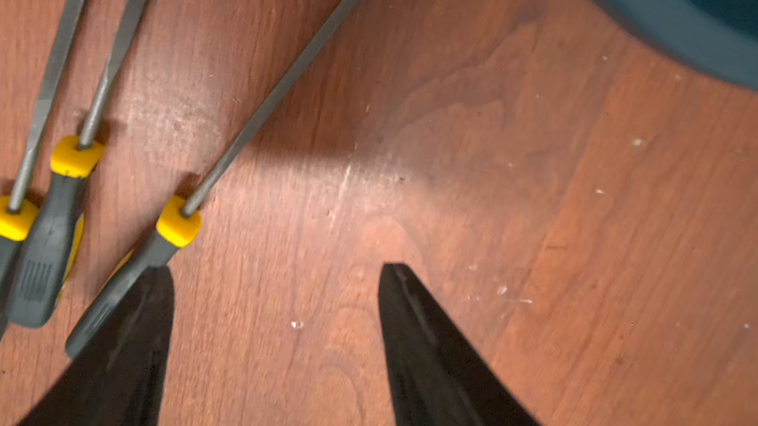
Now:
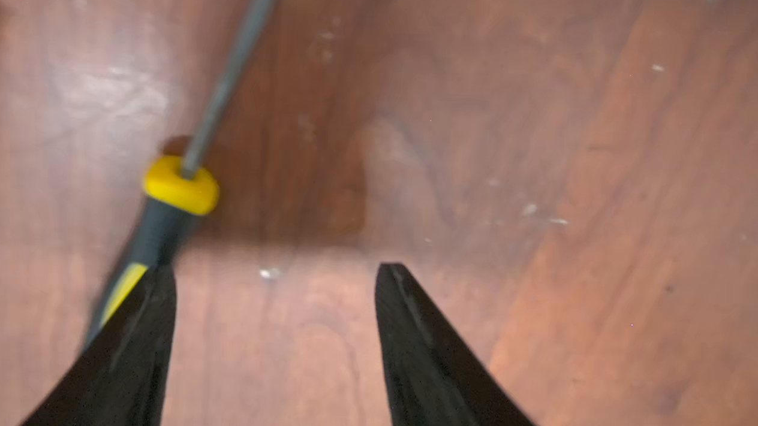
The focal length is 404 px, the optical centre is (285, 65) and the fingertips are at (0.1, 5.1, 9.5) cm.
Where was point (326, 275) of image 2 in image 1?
[341, 329]
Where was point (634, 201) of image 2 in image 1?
[587, 289]
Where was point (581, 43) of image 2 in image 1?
[540, 170]
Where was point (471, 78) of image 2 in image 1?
[455, 190]
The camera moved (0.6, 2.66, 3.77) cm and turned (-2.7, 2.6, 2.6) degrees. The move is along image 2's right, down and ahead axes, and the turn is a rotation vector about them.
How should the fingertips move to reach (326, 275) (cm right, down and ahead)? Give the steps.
Same point in image 1: (341, 329)
Lens distortion: small, but non-square pixels can throw off triangulation
Estimated depth ≈ 11.3 cm
Right of the camera ≈ 1.2 cm
Down from the camera ≈ 5.5 cm
Offset = (right, down, depth) - fingertips = (1.2, 5.5, 11.3) - (0.1, 5.1, 9.5) = (1.1, 0.4, 1.8) cm
Between the fingers? maybe
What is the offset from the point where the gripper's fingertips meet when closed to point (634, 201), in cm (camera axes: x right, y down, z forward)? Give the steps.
Same point in image 1: (587, 289)
Lens distortion: small
With the camera's turn undone = (587, 289) rotated by (2.7, -2.6, -2.6) degrees = (562, 246)
Shift in x = 562 - 634 = -72 px
Pixels from centre = 562 - 285 = 277 px
Depth = (focal length * move right - pixels from centre * move ahead) / shift = (404 * 0.6 - 277 * 3.77) / (-72) = (242.4 - 1044.29) / (-72) = -801.89 / (-72) = 11.1 cm
Right of the camera ≈ 9.7 cm
Down from the camera ≈ 3.5 cm
Offset = (right, down, depth) - fingertips = (9.7, 3.5, 11.1) - (0.1, 5.1, 9.5) = (9.6, -1.6, 1.6) cm
Between the fingers? no
